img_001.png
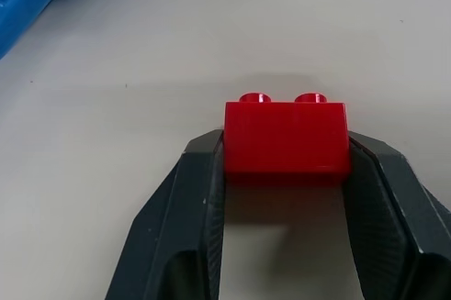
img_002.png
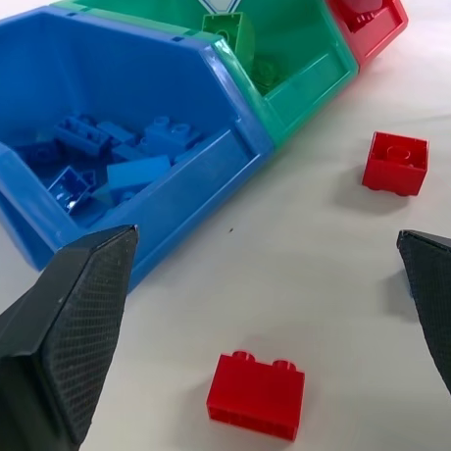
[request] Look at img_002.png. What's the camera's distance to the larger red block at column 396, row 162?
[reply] I'd estimate 226mm.
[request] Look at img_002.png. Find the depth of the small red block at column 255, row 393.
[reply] 134mm, roughly.
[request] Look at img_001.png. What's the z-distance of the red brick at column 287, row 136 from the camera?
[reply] That's 93mm.
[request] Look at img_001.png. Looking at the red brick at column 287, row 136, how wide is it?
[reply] It measures about 22mm.
